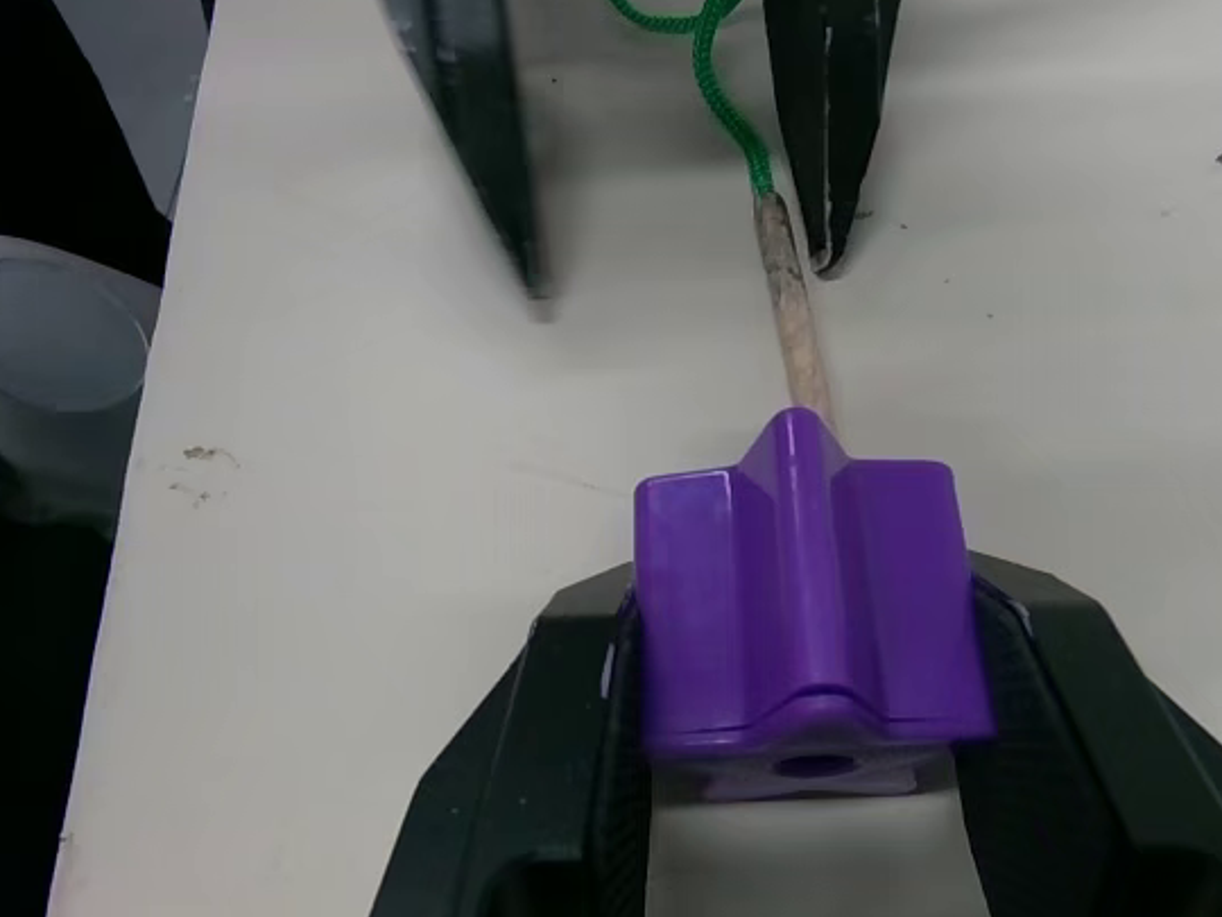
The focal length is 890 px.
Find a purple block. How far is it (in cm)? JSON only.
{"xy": [811, 653], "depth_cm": 7.0}
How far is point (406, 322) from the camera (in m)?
0.119
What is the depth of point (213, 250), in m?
0.126
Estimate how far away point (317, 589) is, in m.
0.103
